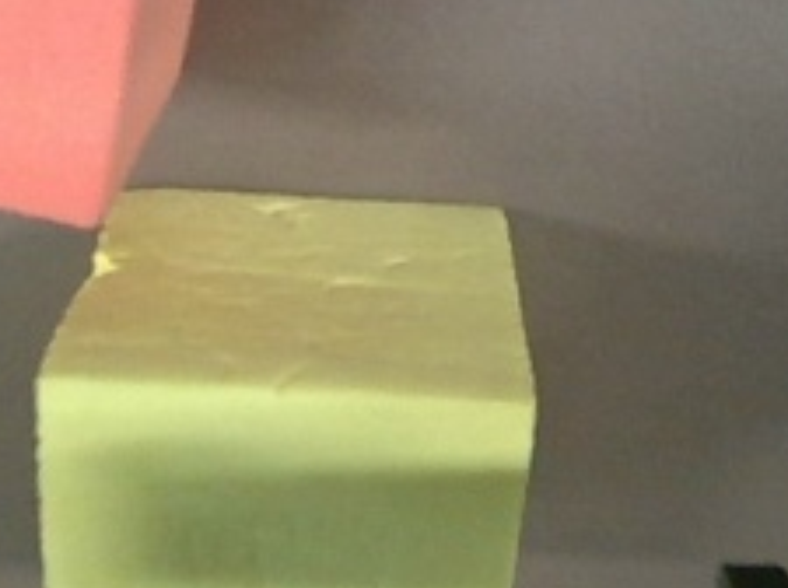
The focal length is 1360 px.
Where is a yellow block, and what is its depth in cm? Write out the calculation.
Position in the image: (278, 474)
Edges: (35, 460), (525, 487)
Span in the image = √((525 - 35)² + (487 - 460)²) = 491 px
True span ≈ 6.1 cm
Depth = focal length · true span / span in the image = 1360 · 6.1 / 491 = 16.9 cm
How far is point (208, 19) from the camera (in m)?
0.210
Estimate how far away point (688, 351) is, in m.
0.228
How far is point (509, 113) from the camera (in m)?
0.214
